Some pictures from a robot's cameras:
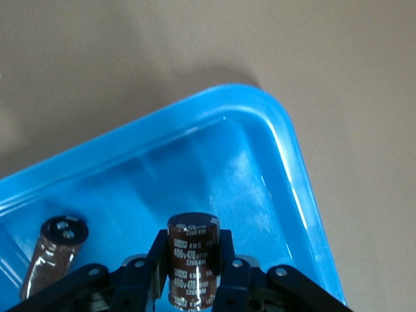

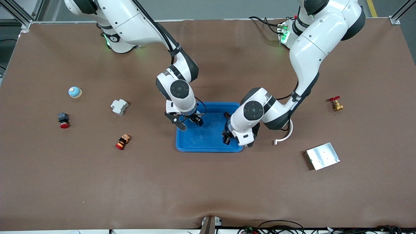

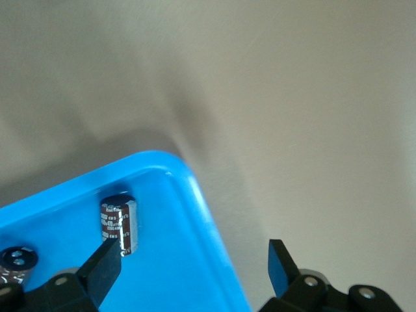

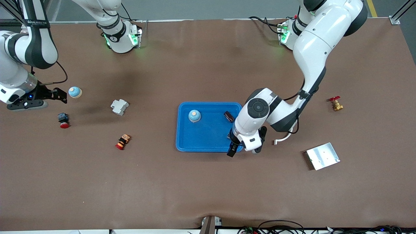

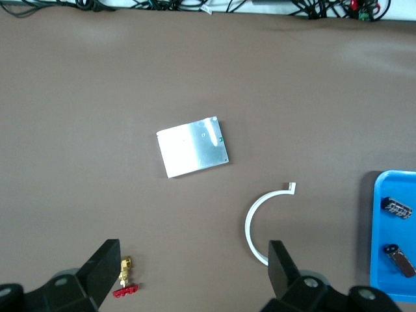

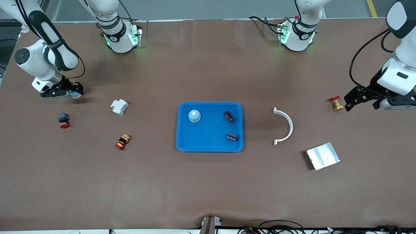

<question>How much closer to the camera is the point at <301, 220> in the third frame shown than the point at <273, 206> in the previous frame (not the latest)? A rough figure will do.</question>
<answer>278 mm</answer>
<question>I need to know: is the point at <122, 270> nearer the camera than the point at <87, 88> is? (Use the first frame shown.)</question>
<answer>Yes</answer>
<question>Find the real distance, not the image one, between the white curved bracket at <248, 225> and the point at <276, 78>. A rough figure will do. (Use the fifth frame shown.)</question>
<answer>328 mm</answer>
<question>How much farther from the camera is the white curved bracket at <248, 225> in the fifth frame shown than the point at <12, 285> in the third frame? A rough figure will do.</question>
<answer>423 mm</answer>
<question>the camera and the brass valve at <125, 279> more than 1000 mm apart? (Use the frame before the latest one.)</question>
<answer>No</answer>
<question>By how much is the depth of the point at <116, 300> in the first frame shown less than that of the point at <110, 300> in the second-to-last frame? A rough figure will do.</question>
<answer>462 mm</answer>
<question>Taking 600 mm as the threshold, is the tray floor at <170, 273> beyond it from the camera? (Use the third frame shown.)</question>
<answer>No</answer>
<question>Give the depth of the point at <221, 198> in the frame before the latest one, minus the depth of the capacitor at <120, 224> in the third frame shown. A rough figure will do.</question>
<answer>345 mm</answer>
